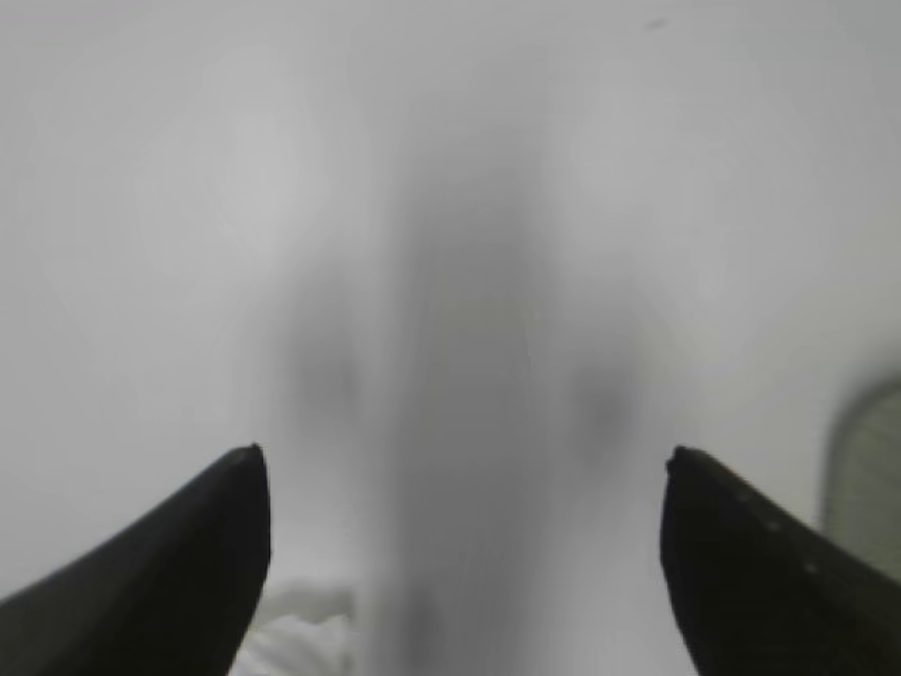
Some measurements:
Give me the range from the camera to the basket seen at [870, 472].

0.257 m.

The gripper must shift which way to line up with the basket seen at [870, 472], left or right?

Right.

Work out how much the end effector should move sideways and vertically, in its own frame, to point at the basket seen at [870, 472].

Right 0.151 m, down 0.071 m.

